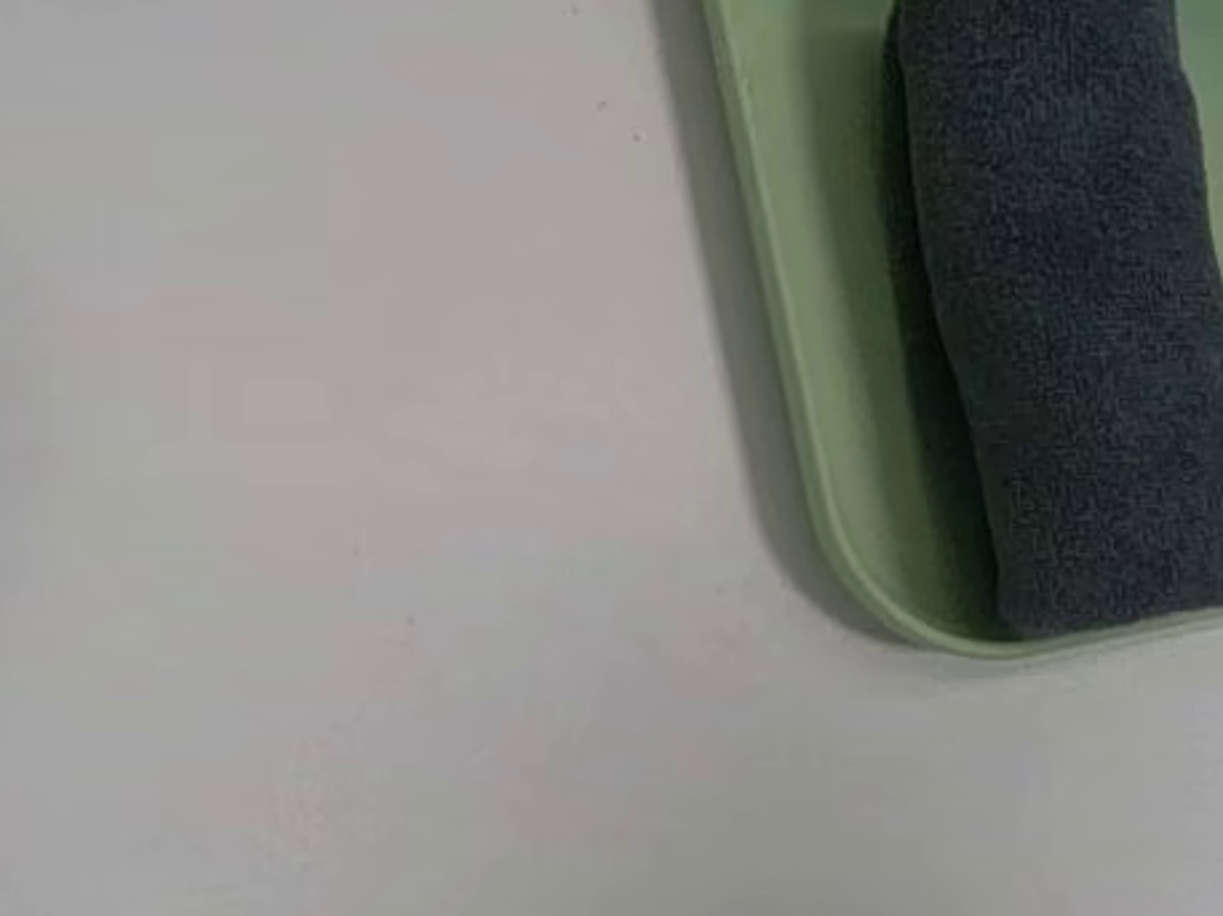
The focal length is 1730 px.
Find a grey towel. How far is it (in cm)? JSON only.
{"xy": [1050, 113], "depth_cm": 30.6}
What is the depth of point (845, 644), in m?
0.327
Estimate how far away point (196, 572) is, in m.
0.303
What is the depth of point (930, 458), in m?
0.334
